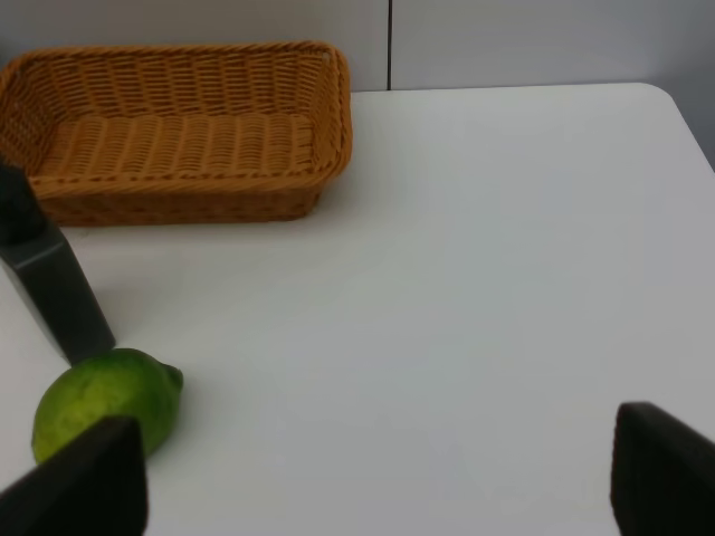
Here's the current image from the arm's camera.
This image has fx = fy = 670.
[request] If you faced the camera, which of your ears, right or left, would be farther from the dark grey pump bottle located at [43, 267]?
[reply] left
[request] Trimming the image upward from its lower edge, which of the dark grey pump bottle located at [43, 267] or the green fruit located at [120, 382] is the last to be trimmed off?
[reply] the dark grey pump bottle
